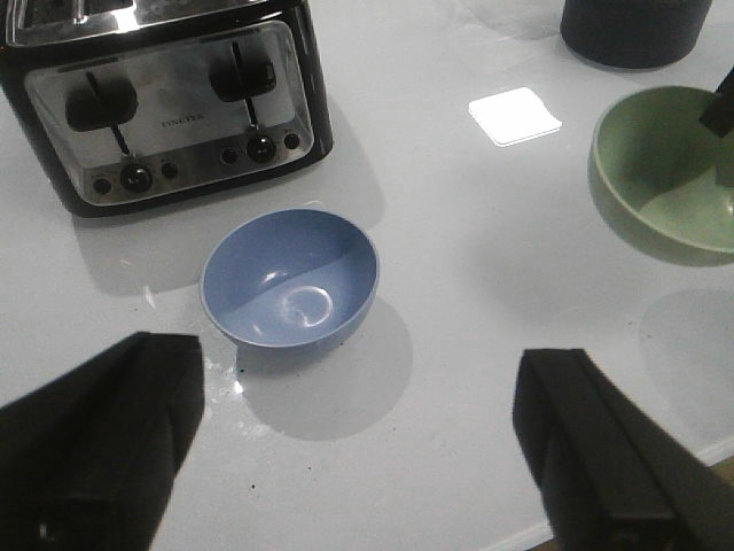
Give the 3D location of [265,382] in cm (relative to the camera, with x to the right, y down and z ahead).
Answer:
(-7.7, 10.0, 42.4)

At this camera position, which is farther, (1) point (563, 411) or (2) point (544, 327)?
(2) point (544, 327)

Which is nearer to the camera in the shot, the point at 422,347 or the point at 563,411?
the point at 563,411

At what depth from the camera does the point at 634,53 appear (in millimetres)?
656

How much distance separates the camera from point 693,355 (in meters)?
0.42

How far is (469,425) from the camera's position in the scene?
39.2 centimetres

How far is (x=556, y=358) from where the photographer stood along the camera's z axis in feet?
0.34

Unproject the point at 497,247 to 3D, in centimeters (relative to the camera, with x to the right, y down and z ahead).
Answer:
(11.4, -0.2, 49.8)

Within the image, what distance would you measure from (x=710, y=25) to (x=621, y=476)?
0.82 meters

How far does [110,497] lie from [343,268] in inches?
15.73

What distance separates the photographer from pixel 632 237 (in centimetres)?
35.9

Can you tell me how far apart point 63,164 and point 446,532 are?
41.7cm

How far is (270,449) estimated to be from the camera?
1.277 feet

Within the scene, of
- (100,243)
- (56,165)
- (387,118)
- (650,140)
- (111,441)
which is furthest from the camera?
(387,118)

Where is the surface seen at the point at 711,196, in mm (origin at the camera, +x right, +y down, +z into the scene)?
(239, -37, 394)

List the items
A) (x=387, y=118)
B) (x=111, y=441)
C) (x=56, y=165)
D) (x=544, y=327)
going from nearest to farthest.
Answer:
(x=111, y=441) < (x=544, y=327) < (x=56, y=165) < (x=387, y=118)

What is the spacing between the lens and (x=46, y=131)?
1.509ft

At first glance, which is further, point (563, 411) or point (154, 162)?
point (154, 162)

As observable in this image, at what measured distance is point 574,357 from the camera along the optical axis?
0.344 feet

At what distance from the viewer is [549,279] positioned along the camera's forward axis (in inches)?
18.51

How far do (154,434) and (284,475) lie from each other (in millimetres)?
318

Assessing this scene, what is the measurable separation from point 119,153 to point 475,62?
43.1 cm

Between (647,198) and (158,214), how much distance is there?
43.1 centimetres
